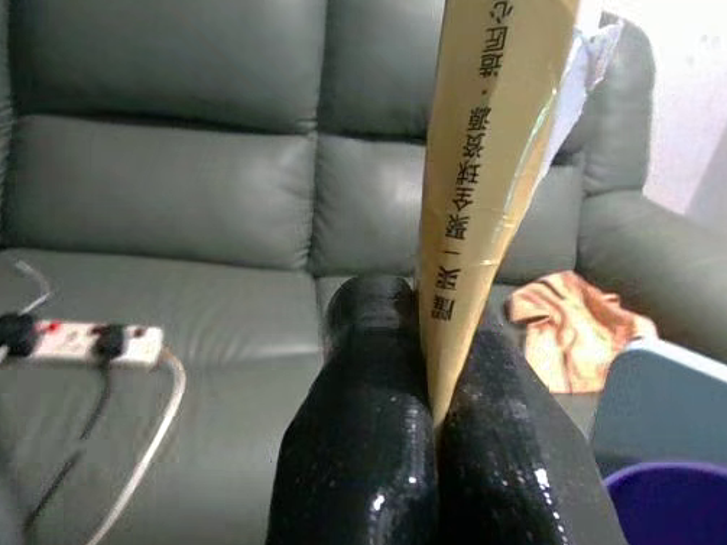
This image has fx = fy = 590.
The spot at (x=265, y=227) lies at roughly 97.5 cm from the camera.
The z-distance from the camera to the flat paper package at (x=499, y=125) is 5.8 cm.
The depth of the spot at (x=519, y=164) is 5.8 cm.
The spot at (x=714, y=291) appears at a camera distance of 88.9 cm.
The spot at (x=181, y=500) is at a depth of 59.6 cm.
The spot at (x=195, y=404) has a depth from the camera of 67.8 cm.
